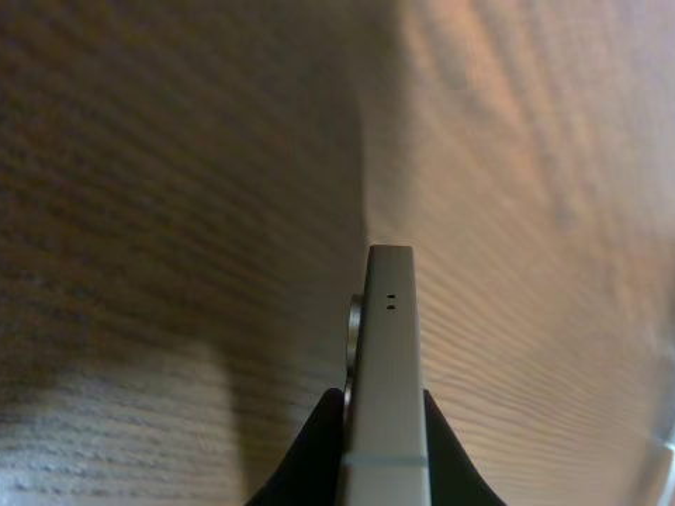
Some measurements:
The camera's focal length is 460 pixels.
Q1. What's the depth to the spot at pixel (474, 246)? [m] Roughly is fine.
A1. 0.15 metres.

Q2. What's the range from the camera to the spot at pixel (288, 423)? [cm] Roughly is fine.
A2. Close to 12 centimetres.

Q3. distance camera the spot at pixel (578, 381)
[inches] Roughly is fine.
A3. About 10 inches.

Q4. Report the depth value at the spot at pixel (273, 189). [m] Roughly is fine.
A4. Depth: 0.10 metres.

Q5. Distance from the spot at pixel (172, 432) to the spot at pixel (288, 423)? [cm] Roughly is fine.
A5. About 3 centimetres, straight-line.

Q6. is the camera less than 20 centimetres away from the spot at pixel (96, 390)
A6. yes

